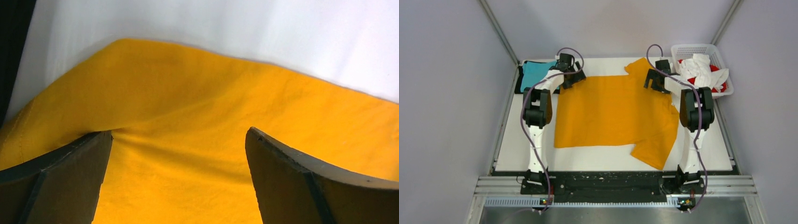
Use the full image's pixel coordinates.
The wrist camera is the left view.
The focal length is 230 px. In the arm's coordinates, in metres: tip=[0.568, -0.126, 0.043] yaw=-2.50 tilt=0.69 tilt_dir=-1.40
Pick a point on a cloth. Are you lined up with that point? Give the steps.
Cloth: pixel (185, 97)
Going straight down, the gripper lands at: (167, 124)
Offset right in the picture ≈ 0.012 m
Offset up in the picture ≈ 0.019 m
Picture right, in the arm's axes = (cos(yaw), sin(yaw)) = (cos(-2.50), sin(-2.50)) = (-0.801, -0.598)
Picture up, in the arm's axes = (-sin(yaw), cos(yaw)) = (0.598, -0.801)
Move = offset right × picture right + offset up × picture up = 0.012 × (-0.801, -0.598) + 0.019 × (0.598, -0.801) = (0.002, -0.022) m
Target = tip + move = (0.568, -0.126) + (0.002, -0.022) = (0.570, -0.148) m
Distance to move = √(0.002² + (-0.022)²) = 0.022 m
Lined up (within 0.02 m)? 0.022 ≥ 0.02, so no
